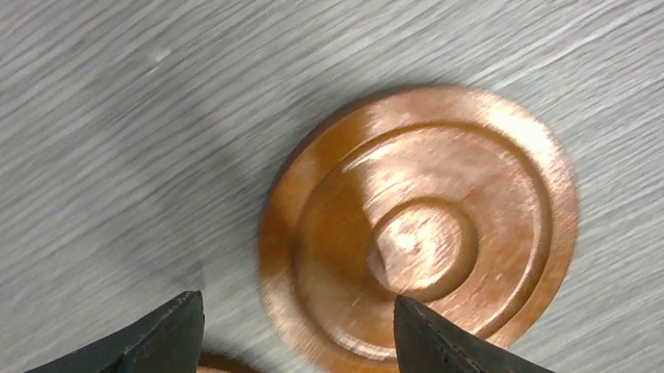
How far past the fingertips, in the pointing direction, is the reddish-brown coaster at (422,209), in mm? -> 23 millimetres
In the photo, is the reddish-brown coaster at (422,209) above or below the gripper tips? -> above
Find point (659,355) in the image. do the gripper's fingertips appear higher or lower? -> higher
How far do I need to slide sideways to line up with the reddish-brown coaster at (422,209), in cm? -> 4.1 centimetres right
